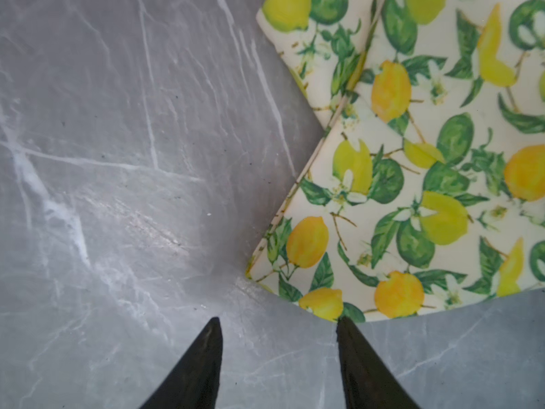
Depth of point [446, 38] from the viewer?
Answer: ~10.1 cm.
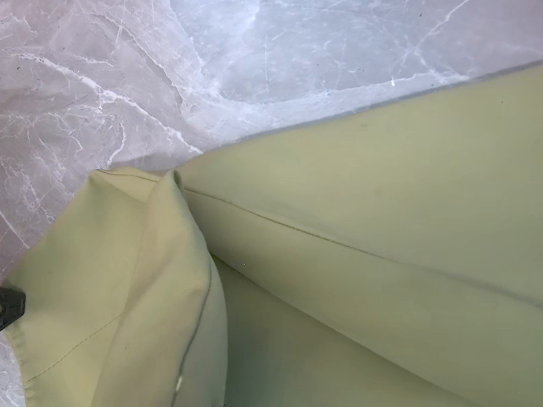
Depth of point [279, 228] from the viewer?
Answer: ~21.3 cm.
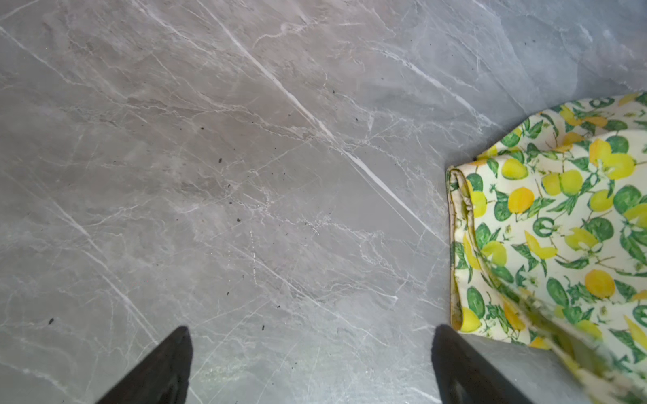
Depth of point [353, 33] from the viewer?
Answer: ~27.7 cm.
